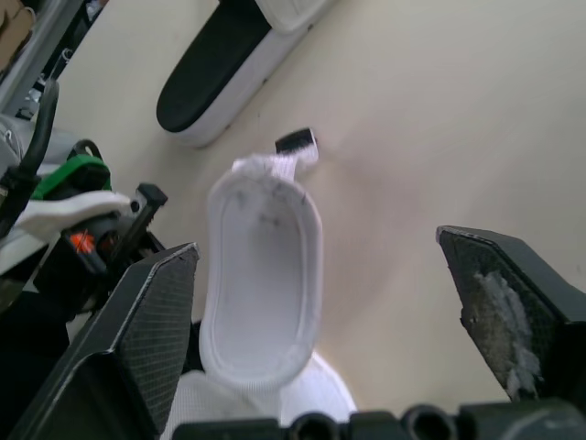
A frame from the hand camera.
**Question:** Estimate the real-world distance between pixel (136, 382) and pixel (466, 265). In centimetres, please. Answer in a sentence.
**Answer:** The real-world distance between pixel (136, 382) and pixel (466, 265) is approximately 7.6 cm.

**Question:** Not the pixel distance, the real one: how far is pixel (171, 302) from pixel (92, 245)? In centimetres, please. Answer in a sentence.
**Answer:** The segment joining pixel (171, 302) and pixel (92, 245) has a length of 11.8 cm.

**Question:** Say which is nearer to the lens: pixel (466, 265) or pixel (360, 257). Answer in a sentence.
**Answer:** In the comparison between pixel (466, 265) and pixel (360, 257), the closer to the camera is pixel (466, 265).

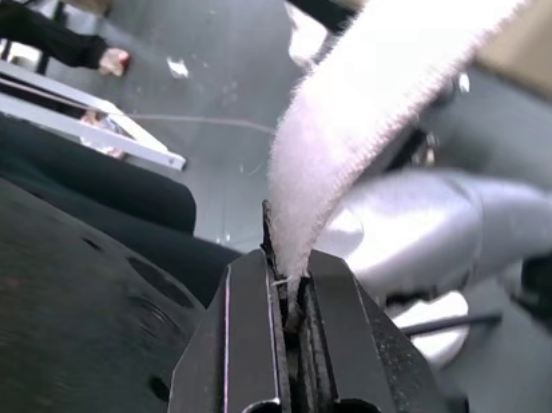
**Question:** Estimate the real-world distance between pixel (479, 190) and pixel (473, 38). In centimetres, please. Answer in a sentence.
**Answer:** The real-world distance between pixel (479, 190) and pixel (473, 38) is approximately 36.4 cm.

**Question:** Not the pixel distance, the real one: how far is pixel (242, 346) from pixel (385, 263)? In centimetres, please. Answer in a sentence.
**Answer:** The segment joining pixel (242, 346) and pixel (385, 263) has a length of 28.9 cm.

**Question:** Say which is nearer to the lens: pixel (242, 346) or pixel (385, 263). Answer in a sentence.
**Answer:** In the comparison between pixel (242, 346) and pixel (385, 263), the closer to the camera is pixel (242, 346).

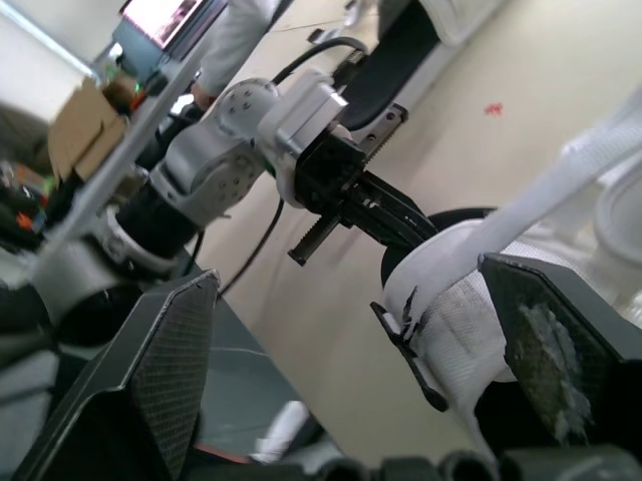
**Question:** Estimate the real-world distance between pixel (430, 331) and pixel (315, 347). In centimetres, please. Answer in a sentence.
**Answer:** The real-world distance between pixel (430, 331) and pixel (315, 347) is approximately 12.4 cm.

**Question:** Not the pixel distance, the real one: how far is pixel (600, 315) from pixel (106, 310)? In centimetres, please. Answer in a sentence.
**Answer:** The segment joining pixel (600, 315) and pixel (106, 310) has a length of 28.4 cm.

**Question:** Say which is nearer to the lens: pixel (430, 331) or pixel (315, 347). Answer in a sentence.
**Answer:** In the comparison between pixel (430, 331) and pixel (315, 347), the closer to the camera is pixel (430, 331).

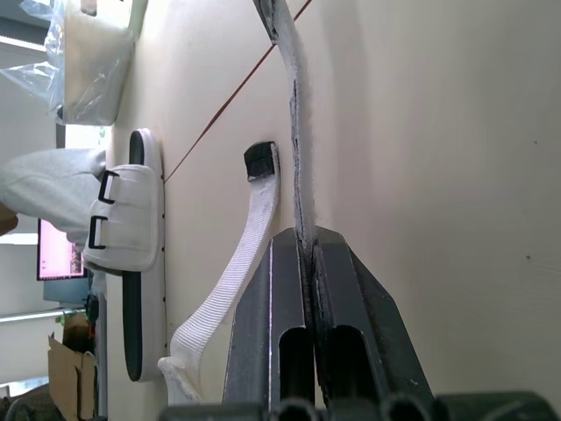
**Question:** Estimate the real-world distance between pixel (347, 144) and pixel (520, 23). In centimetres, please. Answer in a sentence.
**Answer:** The real-world distance between pixel (347, 144) and pixel (520, 23) is approximately 5.7 cm.

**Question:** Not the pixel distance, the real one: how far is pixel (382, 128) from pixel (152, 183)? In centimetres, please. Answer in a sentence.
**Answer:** The segment joining pixel (382, 128) and pixel (152, 183) has a length of 27.5 cm.

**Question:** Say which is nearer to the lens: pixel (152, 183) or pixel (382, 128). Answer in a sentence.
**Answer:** In the comparison between pixel (152, 183) and pixel (382, 128), the closer to the camera is pixel (382, 128).

